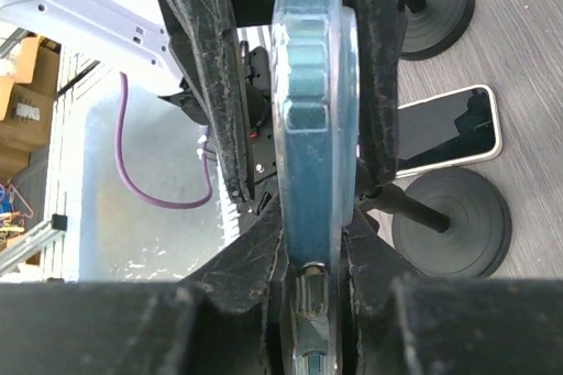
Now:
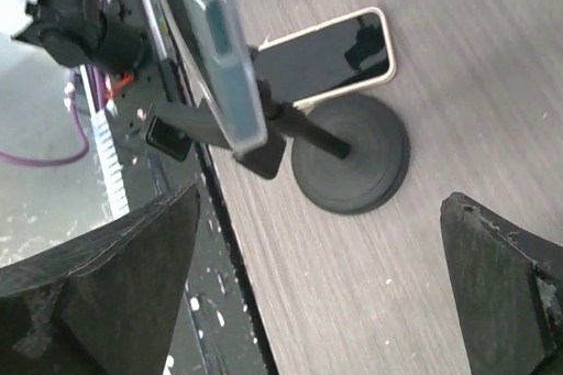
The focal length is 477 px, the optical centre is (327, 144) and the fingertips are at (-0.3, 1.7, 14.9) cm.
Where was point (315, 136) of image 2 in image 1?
[413, 211]
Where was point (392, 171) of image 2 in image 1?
[491, 249]
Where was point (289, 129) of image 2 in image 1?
[388, 205]
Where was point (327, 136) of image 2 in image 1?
[426, 211]
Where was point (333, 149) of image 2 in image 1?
[432, 222]
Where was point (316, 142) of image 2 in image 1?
[414, 216]
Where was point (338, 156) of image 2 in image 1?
[436, 230]
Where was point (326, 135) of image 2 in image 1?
[425, 210]
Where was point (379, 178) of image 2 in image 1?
[478, 256]
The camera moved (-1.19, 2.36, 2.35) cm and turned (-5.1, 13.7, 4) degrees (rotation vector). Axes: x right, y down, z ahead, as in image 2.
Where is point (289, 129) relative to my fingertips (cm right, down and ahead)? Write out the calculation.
In image 1: (388, 205)
Lens distortion: small
Without the rotation = (388, 205) rotated by (5.1, -13.7, -4) degrees = (276, 162)
Disparity in y = 162 - 129 = 33 px
Pixels from centre = 162 - 144 = 18 px
Depth = (focal length * move down - pixels from centre * move ahead) / disparity = (477 * 2.36 - 18 * 2.35) / 33 = (1125.72 - 42.3) / 33 = 1083.42 / 33 = 32.8 cm
Right of the camera = (x - centre x) * depth / focal length = (289 - 327) * 32.8 / 477 = -2.6 cm
Down from the camera = (y - centre y) * depth / focal length = (129 - 144) * 32.8 / 477 = -1.0 cm
From the fingertips = (right, down, depth) - fingertips = (-2.6, -1.0, 32.8) - (-0.3, 1.7, 14.9) = (-2.3, -2.7, 17.9) cm
Between the fingers? no
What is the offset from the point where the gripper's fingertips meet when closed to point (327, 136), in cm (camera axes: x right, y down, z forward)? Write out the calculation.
In image 1: (426, 211)
Lens distortion: small
Without the rotation = (426, 211) rotated by (5.1, -13.7, -4) degrees = (313, 164)
Disparity in y = 164 - 136 = 28 px
Pixels from centre = 164 - 144 = 20 px
Depth = (focal length * move down - pixels from centre * move ahead) / disparity = (477 * 2.36 - 20 * 2.35) / 28 = (1125.72 - 47) / 28 = 1078.72 / 28 = 38.5 cm
Right of the camera = (x - centre x) * depth / focal length = (327 - 327) * 38.5 / 477 = 0.0 cm
Down from the camera = (y - centre y) * depth / focal length = (136 - 144) * 38.5 / 477 = -0.6 cm
From the fingertips = (right, down, depth) - fingertips = (0.0, -0.6, 38.5) - (-0.3, 1.7, 14.9) = (0.3, -2.3, 23.6) cm
Between the fingers? no
